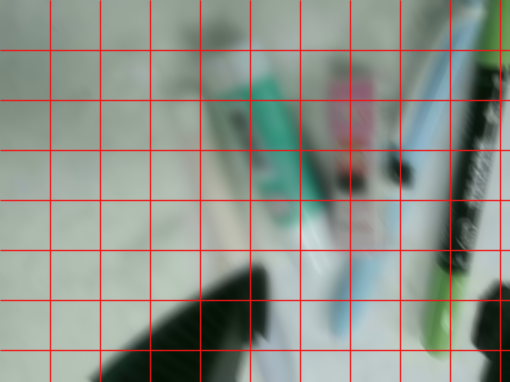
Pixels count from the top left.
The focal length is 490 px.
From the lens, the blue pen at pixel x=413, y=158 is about six inches away.
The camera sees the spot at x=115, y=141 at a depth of seven inches.
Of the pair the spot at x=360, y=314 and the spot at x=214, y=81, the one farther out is the spot at x=360, y=314.
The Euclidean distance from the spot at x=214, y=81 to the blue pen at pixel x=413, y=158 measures three inches.
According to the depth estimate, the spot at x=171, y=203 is seven inches from the camera.
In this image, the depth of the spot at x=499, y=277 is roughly seven inches.
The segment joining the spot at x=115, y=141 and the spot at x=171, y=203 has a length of one inch.
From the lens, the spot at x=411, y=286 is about seven inches away.
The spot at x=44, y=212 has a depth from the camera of seven inches.
